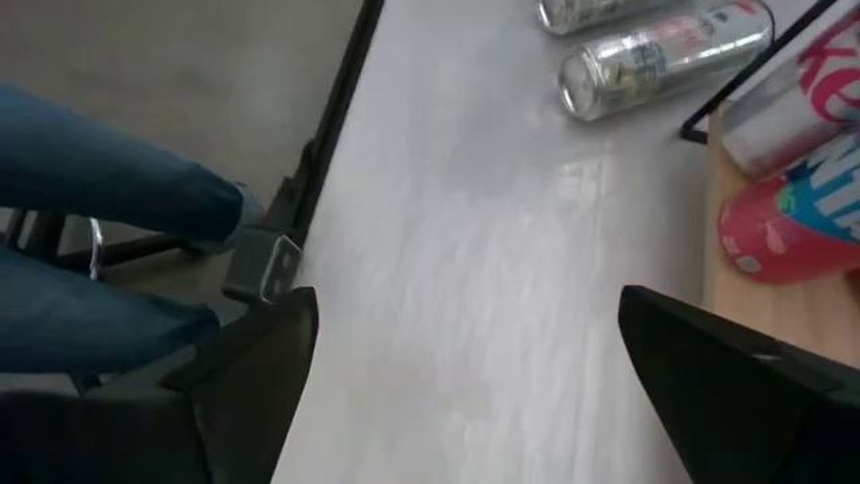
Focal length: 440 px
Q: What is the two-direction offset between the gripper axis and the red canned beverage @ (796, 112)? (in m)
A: right 0.197, then up 0.040
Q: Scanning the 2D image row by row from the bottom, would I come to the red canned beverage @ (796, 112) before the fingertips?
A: no
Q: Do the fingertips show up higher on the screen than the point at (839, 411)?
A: yes
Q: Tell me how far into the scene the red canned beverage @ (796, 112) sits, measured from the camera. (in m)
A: 0.242
